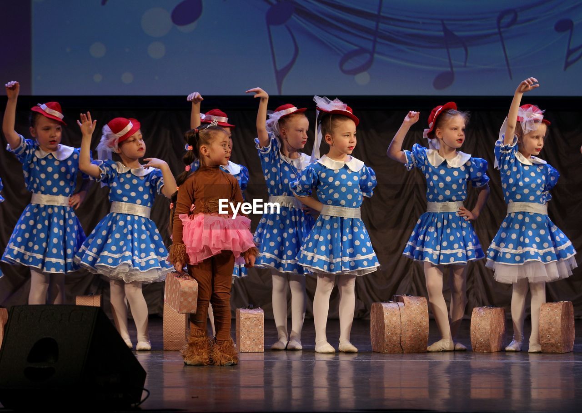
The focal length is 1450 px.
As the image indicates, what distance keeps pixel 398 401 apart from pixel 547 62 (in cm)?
714

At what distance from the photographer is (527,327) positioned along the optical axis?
40.8ft

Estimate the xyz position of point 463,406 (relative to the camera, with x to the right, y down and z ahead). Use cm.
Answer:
(58, 67, 488)

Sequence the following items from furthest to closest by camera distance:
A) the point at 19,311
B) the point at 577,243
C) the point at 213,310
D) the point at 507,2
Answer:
the point at 577,243 > the point at 507,2 > the point at 213,310 > the point at 19,311

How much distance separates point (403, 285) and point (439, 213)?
5310 millimetres

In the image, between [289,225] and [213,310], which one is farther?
[289,225]

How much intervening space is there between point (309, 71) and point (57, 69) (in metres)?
2.05

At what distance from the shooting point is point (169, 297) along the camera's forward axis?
23.5 ft

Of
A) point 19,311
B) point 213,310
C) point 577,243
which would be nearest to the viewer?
point 19,311

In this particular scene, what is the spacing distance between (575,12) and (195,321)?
567 centimetres

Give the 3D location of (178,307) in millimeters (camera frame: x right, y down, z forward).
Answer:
(-521, 469, 6750)

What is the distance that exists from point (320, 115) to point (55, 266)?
1.89m

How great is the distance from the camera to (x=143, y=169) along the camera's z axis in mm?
9086

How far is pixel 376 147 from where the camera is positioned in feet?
46.4

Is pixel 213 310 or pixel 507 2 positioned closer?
pixel 213 310

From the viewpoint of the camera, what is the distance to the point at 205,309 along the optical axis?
23.4 ft

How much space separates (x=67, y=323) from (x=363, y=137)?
9333mm

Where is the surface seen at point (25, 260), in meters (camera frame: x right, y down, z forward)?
(-1.65, 0.33, 9.05)

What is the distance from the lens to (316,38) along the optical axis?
1200cm

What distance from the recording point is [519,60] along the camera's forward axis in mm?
11758

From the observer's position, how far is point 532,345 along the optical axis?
8578 millimetres

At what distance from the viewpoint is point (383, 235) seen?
1432cm
